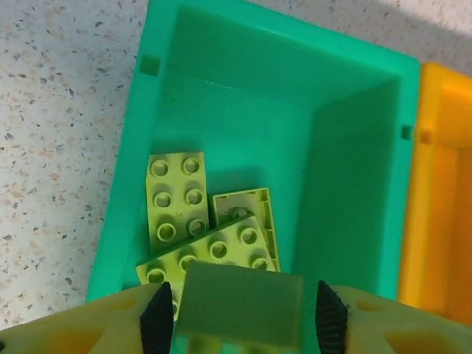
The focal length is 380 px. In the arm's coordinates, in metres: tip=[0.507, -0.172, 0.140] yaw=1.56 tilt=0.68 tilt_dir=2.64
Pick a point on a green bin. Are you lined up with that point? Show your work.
Green bin: pixel (265, 17)
Going straight down, the gripper lands at: (239, 300)
Offset right in the picture: about 0.023 m
Offset up in the picture: about 0.098 m
Picture right, in the arm's axes = (cos(yaw), sin(yaw)) = (cos(1.56), sin(1.56)) = (0.011, 1.000)
Picture up, in the arm's axes = (-sin(yaw), cos(yaw)) = (-1.000, 0.011)
Move = offset right * picture right + offset up * picture up = 0.023 * (0.011, 1.000) + 0.098 * (-1.000, 0.011) = (-0.098, 0.024) m
Target = tip + move = (0.507, -0.172) + (-0.098, 0.024) = (0.409, -0.148) m
Length of the move = sqrt((-0.098)^2 + 0.024^2) = 0.101 m
Lined up (within 0.02 m)? 0.101 >= 0.02, so no
